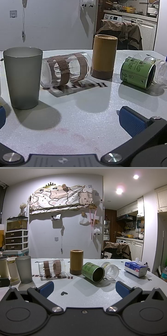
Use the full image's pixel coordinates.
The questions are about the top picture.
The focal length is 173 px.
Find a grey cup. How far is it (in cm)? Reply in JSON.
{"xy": [23, 78], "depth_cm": 30.7}
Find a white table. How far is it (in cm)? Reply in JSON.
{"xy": [85, 115], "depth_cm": 32.6}
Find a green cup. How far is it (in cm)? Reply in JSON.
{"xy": [139, 72], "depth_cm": 42.0}
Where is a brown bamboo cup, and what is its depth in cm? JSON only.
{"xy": [104, 56], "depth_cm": 47.6}
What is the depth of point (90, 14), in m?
1.342
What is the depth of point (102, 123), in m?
0.305
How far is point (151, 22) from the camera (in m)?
2.063
